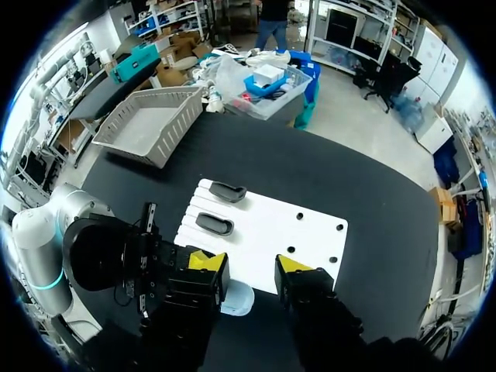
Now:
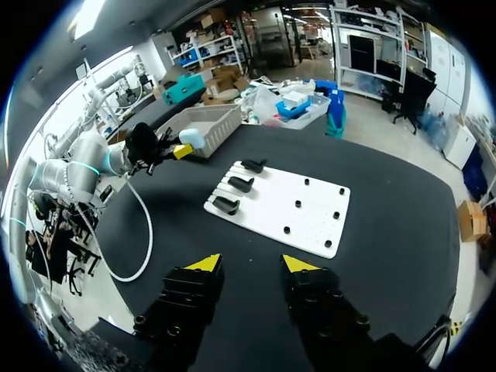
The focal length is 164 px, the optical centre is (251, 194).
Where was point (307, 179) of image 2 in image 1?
[300, 213]
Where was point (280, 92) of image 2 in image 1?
[248, 63]
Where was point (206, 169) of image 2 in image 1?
[162, 188]
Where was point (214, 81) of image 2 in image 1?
[171, 49]
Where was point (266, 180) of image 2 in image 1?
[248, 213]
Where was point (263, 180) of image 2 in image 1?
[244, 212]
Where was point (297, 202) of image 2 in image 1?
[291, 248]
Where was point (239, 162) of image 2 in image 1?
[206, 182]
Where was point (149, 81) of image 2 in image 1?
[97, 60]
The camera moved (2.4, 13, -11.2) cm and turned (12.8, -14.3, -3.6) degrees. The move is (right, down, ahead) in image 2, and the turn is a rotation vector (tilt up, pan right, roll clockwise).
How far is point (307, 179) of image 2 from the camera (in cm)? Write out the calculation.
Same point in image 1: (300, 213)
Lens distortion: small
Without the rotation = (300, 213) rotated by (-12.8, 14.3, 3.6) degrees = (351, 262)
Shift in y = 262 - 179 = 83 px
Pixels from centre = 262 - 194 = 68 px
Depth = (focal length * move down - pixels from centre * move ahead) / shift = (164 * 13 - 68 * (-11.2)) / 83 = (2132 - (-761.6)) / 83 = 2893.6 / 83 = 34.9 cm
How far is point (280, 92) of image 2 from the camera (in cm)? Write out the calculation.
Same point in image 1: (248, 63)
Lens distortion: too large to triangulate
Depth by eye ~ 103.7 cm
